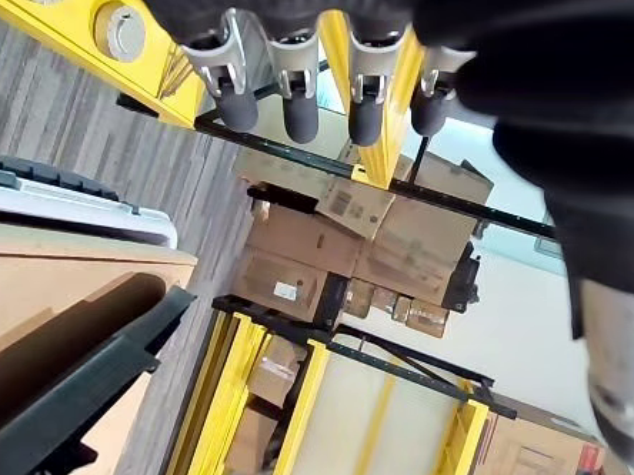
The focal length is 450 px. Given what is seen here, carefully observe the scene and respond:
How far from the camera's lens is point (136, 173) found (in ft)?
4.013

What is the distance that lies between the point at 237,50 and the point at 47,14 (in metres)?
0.638

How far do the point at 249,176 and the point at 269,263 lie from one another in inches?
18.75

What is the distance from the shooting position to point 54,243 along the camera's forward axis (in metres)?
0.328

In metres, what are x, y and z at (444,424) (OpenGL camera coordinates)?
(0.650, -0.954, -2.295)

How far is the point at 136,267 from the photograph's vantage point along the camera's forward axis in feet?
1.441

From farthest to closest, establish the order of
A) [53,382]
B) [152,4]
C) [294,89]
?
[53,382] → [294,89] → [152,4]

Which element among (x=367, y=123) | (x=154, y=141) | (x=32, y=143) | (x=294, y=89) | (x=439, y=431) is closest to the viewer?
(x=294, y=89)

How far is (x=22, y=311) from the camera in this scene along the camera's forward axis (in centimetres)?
31.9

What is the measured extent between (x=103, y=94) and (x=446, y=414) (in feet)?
6.919

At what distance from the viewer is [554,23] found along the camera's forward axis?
89 mm

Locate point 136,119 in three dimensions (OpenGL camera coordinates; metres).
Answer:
(-0.466, 0.306, -1.156)

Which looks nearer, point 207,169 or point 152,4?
point 152,4

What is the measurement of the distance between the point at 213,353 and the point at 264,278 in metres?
0.432

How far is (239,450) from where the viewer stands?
82.13 inches

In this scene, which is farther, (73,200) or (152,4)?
(73,200)

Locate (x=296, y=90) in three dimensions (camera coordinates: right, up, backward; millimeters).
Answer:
(-8, 54, -161)

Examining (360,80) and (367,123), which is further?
(367,123)

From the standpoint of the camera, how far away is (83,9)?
0.654m

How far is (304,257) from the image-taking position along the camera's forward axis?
2.059m

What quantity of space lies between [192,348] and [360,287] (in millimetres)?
797

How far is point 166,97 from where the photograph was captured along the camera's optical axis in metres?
0.921

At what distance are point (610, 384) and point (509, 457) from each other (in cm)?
223.8
